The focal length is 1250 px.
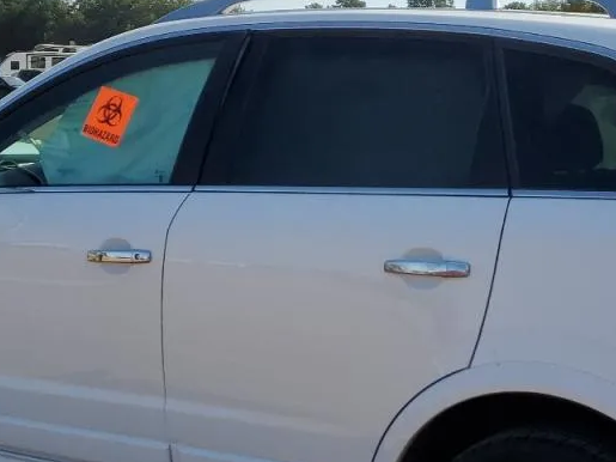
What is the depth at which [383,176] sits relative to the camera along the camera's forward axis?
137 inches

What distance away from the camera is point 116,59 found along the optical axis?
13.6ft

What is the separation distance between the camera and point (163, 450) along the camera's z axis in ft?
12.4

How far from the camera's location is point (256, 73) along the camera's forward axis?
384 cm

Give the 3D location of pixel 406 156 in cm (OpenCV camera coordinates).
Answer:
(27, -21, 346)

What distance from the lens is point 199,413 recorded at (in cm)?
368

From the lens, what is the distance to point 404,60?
11.7ft

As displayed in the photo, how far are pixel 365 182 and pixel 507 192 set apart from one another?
44 cm

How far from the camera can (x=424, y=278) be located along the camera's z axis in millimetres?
3239

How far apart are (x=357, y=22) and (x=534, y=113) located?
681 mm

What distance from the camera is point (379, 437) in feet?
10.9

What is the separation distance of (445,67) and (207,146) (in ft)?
2.60

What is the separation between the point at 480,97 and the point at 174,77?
109 centimetres

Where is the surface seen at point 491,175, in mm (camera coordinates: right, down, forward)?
(485, -147, 3291)

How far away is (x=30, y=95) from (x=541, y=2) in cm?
176

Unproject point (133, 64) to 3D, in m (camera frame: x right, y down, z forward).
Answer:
(-0.57, -0.54, 4.12)

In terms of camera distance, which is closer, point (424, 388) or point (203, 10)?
point (424, 388)

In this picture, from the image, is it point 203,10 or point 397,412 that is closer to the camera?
point 397,412

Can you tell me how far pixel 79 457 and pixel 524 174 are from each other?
5.67ft

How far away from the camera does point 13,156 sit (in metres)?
4.35
